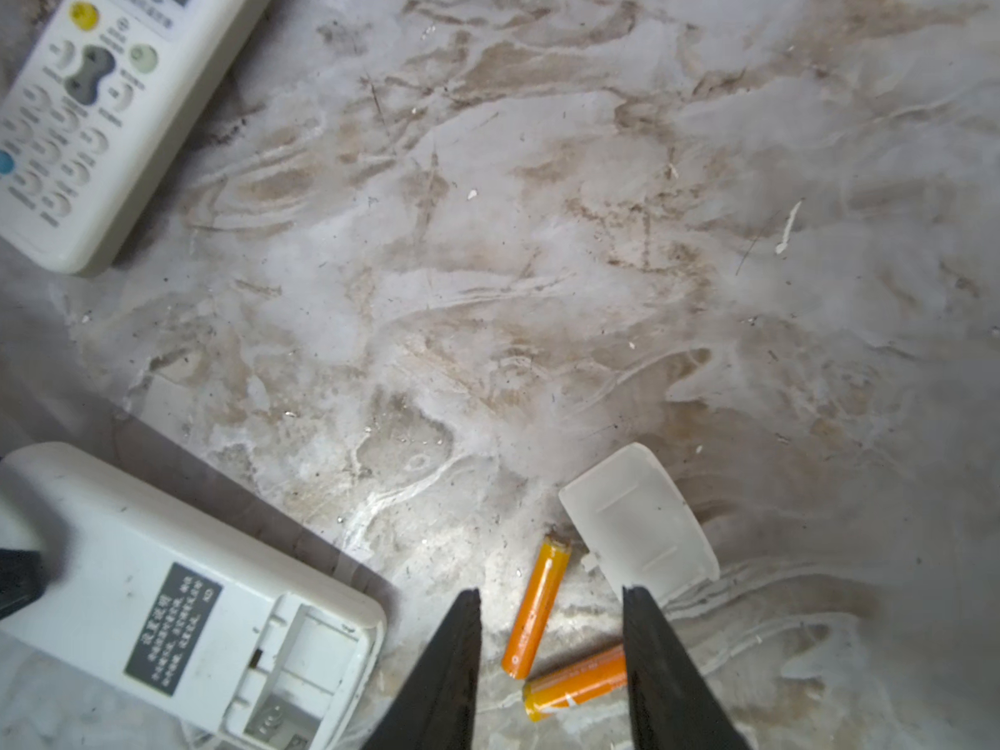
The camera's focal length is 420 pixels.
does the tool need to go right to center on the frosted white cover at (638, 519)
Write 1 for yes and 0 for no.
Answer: 1
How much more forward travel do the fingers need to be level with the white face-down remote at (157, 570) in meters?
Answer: 0.035 metres
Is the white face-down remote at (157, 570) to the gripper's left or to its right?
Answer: Left
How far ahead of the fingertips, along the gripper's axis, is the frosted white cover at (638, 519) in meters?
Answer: 0.045 metres
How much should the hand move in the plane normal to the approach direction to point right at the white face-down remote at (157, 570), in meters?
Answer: 0.127 metres to the left, 0.028 metres down
